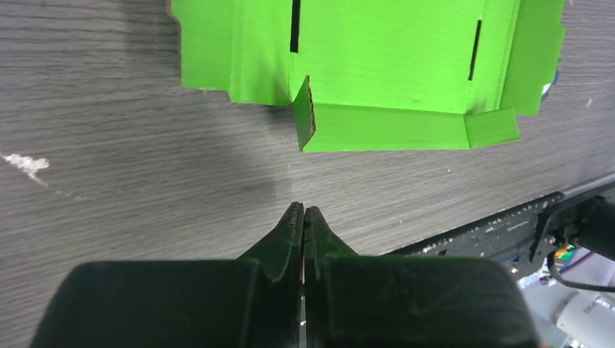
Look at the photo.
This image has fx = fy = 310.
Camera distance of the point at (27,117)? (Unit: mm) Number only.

105

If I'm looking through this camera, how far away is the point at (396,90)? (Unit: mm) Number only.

170

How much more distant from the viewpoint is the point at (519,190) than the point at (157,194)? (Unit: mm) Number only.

162

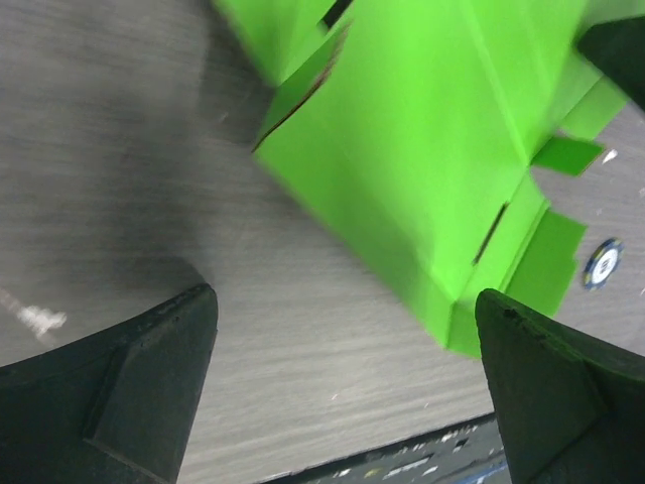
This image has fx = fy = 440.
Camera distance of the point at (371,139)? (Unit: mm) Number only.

146

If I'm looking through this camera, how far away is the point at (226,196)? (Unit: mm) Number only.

141

